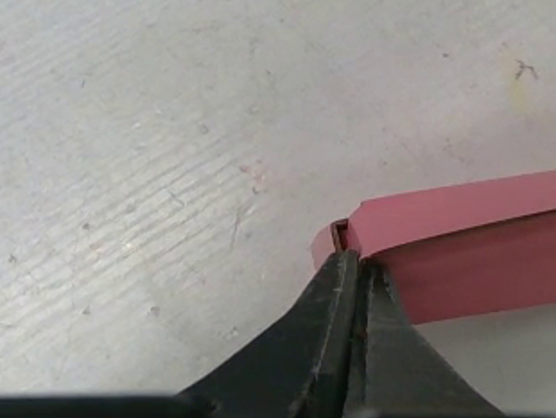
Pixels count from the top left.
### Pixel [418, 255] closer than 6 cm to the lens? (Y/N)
N

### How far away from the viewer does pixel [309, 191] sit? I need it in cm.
Its depth is about 23.0 cm.

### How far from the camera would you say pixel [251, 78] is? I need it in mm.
Around 233 mm.

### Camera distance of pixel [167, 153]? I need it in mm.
Roughly 231 mm.

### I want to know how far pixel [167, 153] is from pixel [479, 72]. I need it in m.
It's about 0.107 m.

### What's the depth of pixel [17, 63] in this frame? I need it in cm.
Its depth is about 23.3 cm.

